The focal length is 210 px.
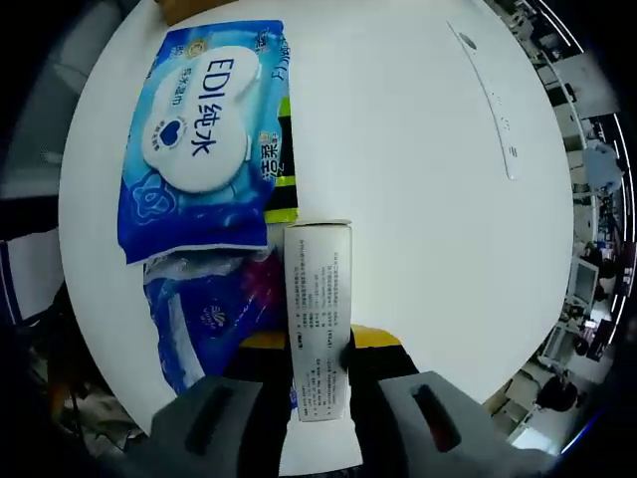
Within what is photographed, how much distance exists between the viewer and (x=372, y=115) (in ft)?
0.485

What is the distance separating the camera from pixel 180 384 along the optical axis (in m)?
0.084

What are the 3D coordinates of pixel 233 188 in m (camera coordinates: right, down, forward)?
(-0.046, -0.025, 0.104)

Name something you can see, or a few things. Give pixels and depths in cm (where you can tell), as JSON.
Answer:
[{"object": "white printed tube", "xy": [318, 320], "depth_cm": 8.9}, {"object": "blue wipes pack", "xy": [204, 130], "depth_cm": 9.5}, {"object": "thin white strip", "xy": [499, 118]}]

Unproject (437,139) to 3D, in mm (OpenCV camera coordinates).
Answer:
(110, -90, 160)

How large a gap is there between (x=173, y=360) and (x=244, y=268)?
0.075 m

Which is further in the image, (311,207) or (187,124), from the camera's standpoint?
(311,207)

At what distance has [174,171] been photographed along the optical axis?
0.094m

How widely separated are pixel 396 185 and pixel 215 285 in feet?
0.471

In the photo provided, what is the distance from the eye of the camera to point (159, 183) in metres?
0.094

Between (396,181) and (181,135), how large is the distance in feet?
0.508

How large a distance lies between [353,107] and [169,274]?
0.563 feet

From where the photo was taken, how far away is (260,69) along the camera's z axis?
99mm

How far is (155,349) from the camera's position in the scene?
0.429 ft

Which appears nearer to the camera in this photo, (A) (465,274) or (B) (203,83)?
(B) (203,83)

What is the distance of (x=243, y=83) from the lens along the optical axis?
0.098 metres

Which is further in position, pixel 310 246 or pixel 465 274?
pixel 465 274

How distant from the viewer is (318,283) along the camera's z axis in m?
0.089
